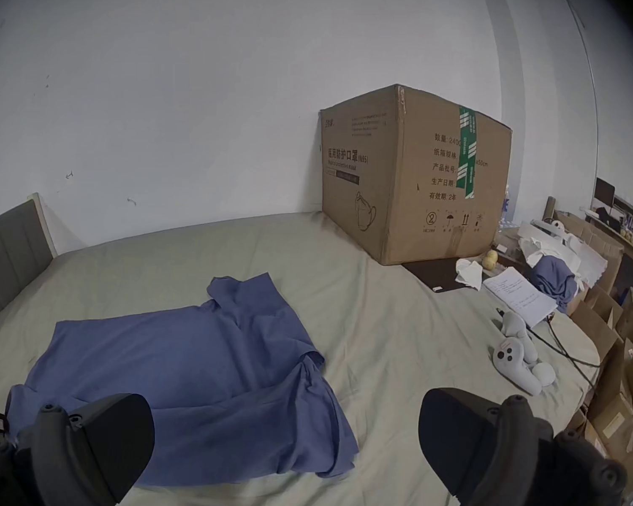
I'd like to know the distance between the spot at column 431, row 370 and the spot at column 224, row 438. I need it in centimetres.
=> About 33.6 centimetres
How far into the scene is the spot at column 431, row 370, counting from the camera? I need it in centimetres.
=> About 34.9 centimetres
Compute the depth of the spot at column 78, row 270 in camera coordinates. I need it in centimetres.
=> About 61.5 centimetres
Distance of the spot at column 167, row 340 from the lens? I need it in centimetres.
=> About 37.0 centimetres
How do the spot at column 482, row 179 and the spot at column 224, row 438 compare, which is closer to the camera?
=> The spot at column 224, row 438
Need to know the nearer one: the spot at column 359, row 193 or the spot at column 109, row 296.
=> The spot at column 109, row 296
Calculate the distance from the spot at column 359, row 193 to the spot at column 109, row 296. I need it in centimetres.
=> About 82.8 centimetres
